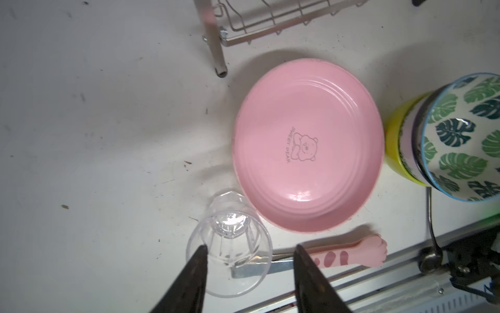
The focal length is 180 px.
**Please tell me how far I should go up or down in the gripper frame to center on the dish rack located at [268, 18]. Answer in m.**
The gripper should go 0.133 m up.

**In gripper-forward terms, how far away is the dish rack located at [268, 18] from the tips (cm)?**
It's 23.3 cm.

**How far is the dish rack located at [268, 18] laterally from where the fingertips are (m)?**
Probably 0.030 m to the right.

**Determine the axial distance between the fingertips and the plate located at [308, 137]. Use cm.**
That'd be 15.8 cm.

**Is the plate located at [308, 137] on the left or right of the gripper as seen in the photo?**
Right, judging by the image.

